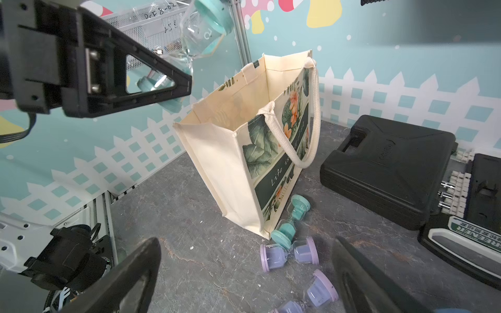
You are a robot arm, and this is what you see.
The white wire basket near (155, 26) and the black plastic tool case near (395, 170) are 65 centimeters apart.
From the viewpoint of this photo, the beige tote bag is 26 centimeters away.
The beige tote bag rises 26 centimeters from the work surface.
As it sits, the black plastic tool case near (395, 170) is 7 centimeters tall.
